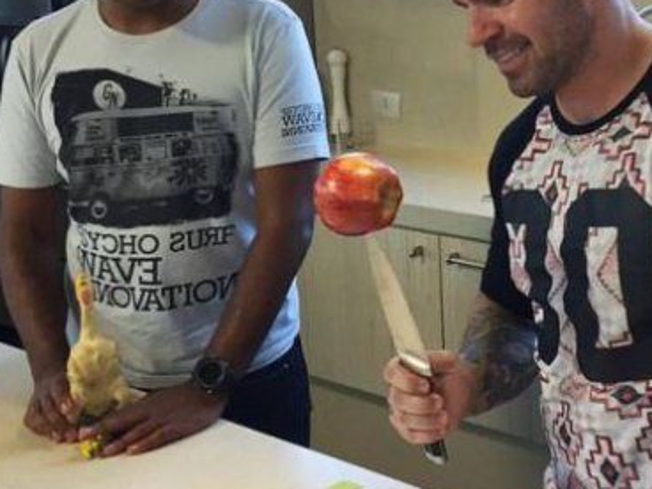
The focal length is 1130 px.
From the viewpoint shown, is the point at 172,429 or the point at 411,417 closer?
the point at 411,417

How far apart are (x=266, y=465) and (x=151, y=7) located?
660 millimetres

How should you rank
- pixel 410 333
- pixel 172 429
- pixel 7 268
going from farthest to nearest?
1. pixel 7 268
2. pixel 172 429
3. pixel 410 333

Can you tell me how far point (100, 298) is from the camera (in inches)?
64.4

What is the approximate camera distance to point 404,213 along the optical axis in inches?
96.9

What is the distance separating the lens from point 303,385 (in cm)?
173

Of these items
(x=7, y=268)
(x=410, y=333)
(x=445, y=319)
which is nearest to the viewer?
(x=410, y=333)

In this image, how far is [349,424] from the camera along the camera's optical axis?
2837 millimetres

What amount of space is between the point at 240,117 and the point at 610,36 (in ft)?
1.99

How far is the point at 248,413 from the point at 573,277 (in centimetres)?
64

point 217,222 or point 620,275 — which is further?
point 217,222

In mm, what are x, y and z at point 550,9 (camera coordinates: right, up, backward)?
(215, 225, -1079)

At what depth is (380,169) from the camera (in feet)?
3.61

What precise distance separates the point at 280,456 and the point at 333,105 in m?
1.97

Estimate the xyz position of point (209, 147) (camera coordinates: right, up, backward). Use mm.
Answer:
(-160, 133, -1567)

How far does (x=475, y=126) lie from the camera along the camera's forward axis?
9.59ft

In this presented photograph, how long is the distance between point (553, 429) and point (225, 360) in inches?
18.2

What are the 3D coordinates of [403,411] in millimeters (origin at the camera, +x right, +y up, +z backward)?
(79, -171, -1153)

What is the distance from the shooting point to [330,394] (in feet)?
9.39

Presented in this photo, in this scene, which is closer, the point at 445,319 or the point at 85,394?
the point at 85,394

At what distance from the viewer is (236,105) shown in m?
1.56

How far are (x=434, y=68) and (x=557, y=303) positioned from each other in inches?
73.0

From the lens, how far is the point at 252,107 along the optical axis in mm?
1563
